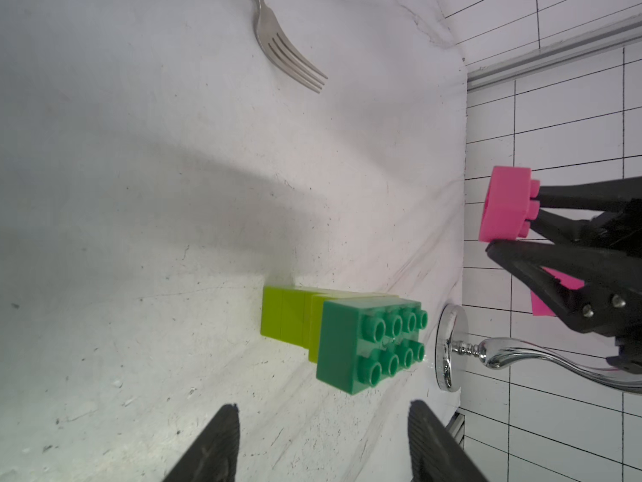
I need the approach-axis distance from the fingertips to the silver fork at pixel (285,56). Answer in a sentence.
The remaining forward travel before the fingers are even with the silver fork at pixel (285,56) is 17 cm.

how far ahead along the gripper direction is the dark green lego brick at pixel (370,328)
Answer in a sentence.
The forward offset of the dark green lego brick at pixel (370,328) from the gripper's fingertips along the gripper's axis is 3 cm.

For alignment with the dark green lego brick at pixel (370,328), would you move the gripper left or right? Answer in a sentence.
The dark green lego brick at pixel (370,328) is positioned to the gripper's right.

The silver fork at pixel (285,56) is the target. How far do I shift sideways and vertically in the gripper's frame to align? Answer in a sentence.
The gripper should go 2 cm to the left and 11 cm up.

